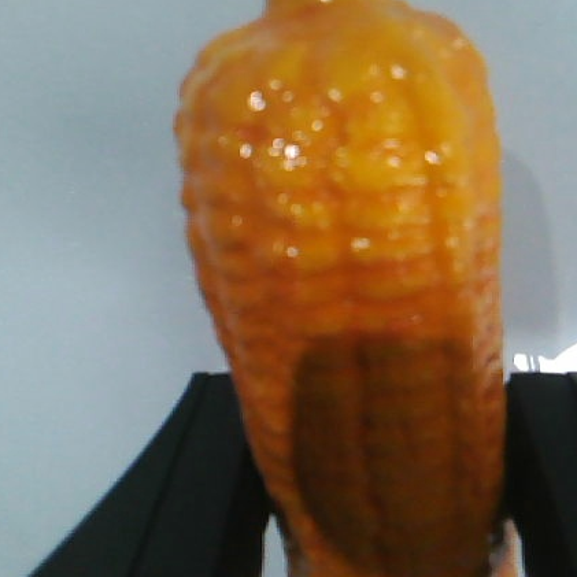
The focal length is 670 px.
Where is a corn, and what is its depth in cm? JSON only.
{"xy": [340, 156], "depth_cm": 7.3}
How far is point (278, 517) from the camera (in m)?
0.094
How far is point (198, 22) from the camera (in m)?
0.133
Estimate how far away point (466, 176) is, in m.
0.078
